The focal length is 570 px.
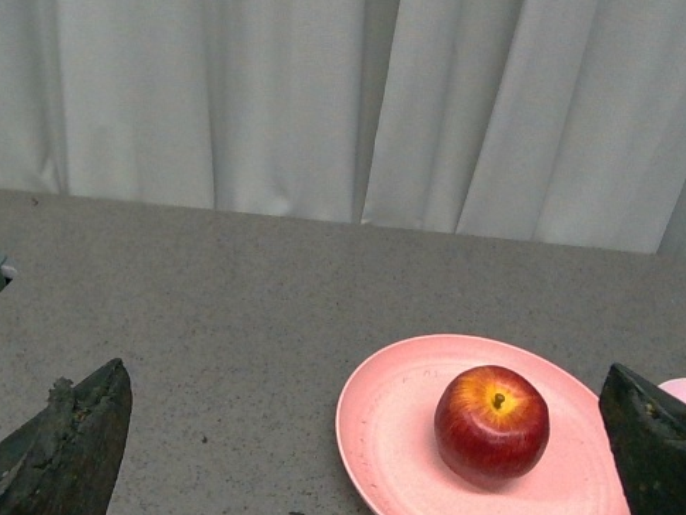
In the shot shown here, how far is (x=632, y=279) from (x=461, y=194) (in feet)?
0.754

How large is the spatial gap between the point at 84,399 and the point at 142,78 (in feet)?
2.215

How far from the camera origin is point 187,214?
744 millimetres

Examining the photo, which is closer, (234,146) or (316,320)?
(316,320)

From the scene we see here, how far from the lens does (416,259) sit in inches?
27.32

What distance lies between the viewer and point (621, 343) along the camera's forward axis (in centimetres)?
59.4

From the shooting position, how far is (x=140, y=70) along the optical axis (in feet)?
2.211

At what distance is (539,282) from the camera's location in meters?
0.680

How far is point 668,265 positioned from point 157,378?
0.641 metres

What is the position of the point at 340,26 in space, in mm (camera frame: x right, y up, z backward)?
(-4, 256, -635)

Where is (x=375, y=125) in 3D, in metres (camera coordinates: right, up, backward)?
(0.039, 0.163, -0.705)

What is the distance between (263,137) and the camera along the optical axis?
2.351 feet

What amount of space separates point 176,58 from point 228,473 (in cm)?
48.4

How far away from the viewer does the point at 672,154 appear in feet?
2.289

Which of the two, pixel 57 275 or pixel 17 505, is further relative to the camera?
pixel 57 275

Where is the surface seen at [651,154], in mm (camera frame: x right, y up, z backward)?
(365, 121, -692)

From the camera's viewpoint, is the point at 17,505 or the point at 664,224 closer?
the point at 17,505

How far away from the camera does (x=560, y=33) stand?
0.619 meters

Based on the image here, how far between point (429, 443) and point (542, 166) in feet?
1.314

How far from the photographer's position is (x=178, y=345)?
525 mm

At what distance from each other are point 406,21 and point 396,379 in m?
0.381

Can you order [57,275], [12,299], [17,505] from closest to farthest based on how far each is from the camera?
[17,505] < [12,299] < [57,275]

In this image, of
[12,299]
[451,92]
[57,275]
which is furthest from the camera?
[451,92]
